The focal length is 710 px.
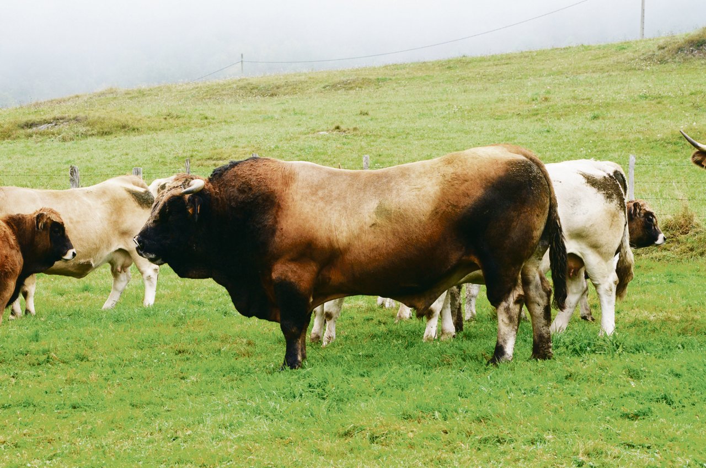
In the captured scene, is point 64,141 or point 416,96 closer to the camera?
point 64,141

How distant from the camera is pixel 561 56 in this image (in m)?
52.6

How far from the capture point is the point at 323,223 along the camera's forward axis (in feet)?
27.0

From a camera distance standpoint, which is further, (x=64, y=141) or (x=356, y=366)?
(x=64, y=141)

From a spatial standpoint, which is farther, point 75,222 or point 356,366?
point 75,222

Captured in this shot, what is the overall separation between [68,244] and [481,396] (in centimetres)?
726

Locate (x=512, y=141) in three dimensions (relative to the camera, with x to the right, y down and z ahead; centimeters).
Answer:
(637, -371, 2817)

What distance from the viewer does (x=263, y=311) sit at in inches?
347

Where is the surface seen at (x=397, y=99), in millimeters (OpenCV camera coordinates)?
(2634, -7966, 41906)

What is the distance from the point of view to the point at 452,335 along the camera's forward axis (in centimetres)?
1009

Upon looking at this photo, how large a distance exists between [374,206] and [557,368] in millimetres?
2706

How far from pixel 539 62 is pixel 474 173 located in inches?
1844

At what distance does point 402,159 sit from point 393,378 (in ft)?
64.0

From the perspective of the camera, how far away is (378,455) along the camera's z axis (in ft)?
19.0

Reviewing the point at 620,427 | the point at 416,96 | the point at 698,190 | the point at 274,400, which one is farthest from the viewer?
the point at 416,96

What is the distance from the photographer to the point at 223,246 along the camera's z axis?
8.75 meters

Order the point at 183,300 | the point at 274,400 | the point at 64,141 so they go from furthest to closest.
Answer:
the point at 64,141 → the point at 183,300 → the point at 274,400

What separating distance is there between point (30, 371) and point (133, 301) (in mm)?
4670

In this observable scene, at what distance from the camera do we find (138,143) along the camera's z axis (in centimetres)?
3378

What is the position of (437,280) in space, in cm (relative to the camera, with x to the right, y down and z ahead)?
(98, 54, 820)

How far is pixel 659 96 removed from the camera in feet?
110

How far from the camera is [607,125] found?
29.8 meters

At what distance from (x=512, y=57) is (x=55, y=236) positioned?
4956 cm
